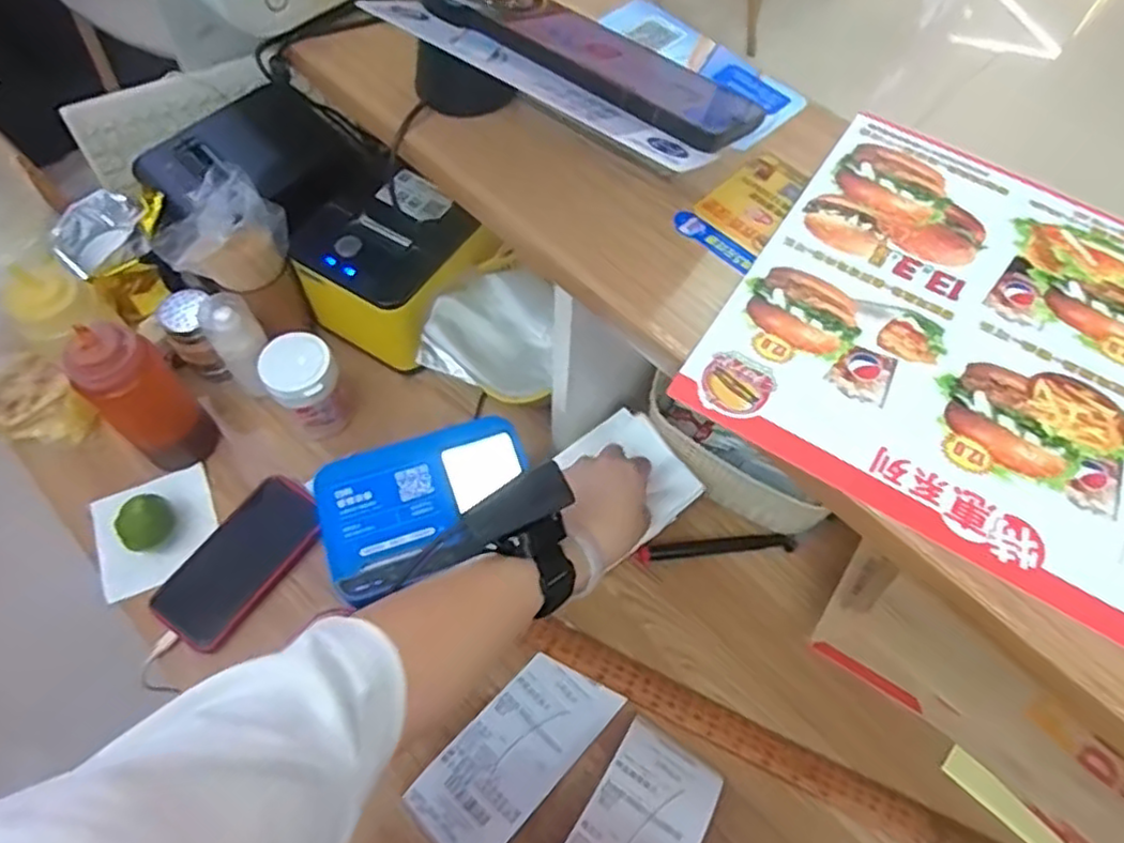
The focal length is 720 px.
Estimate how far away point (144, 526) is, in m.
0.629
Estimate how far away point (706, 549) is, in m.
0.643
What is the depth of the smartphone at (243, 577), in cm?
65.2
